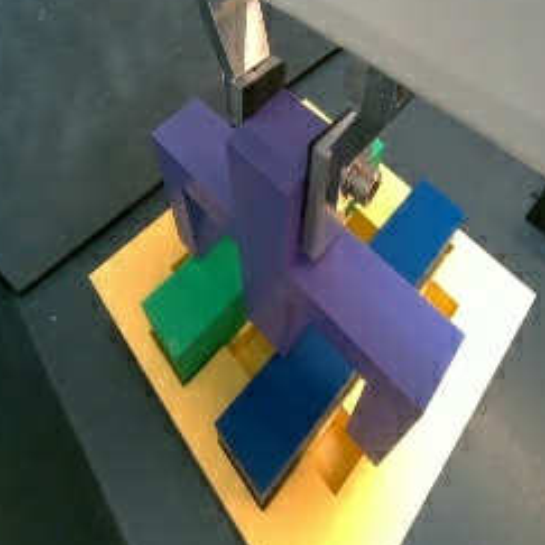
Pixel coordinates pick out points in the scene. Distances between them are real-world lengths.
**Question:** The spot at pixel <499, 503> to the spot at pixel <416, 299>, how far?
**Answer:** Measured point to point, the spot at pixel <499, 503> and the spot at pixel <416, 299> are 18.8 cm apart.

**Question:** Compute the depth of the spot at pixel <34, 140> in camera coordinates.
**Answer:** The z-distance from the camera to the spot at pixel <34, 140> is 29.6 cm.

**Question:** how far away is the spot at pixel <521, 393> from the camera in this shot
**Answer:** In this image, the depth of the spot at pixel <521, 393> is roughly 28.0 cm.

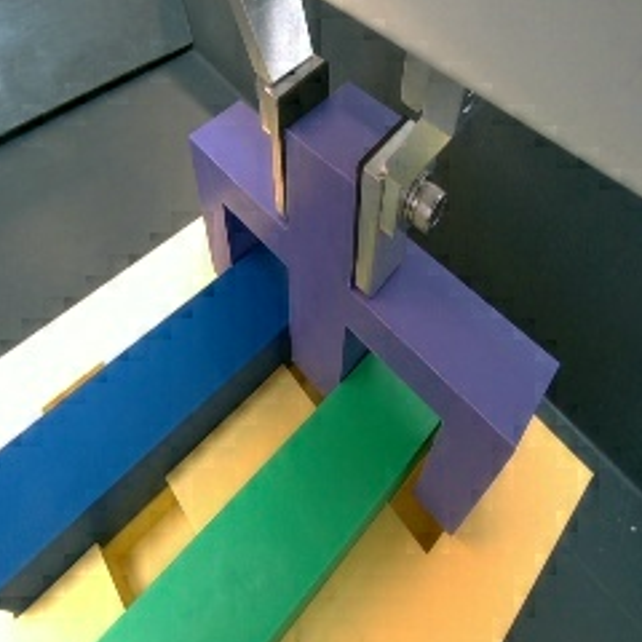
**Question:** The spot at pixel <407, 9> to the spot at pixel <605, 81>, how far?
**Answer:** Measured point to point, the spot at pixel <407, 9> and the spot at pixel <605, 81> are 3.4 cm apart.

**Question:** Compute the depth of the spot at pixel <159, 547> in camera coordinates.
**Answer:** The z-distance from the camera to the spot at pixel <159, 547> is 19.7 cm.

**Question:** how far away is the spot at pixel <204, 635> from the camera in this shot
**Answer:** In this image, the depth of the spot at pixel <204, 635> is roughly 13.8 cm.

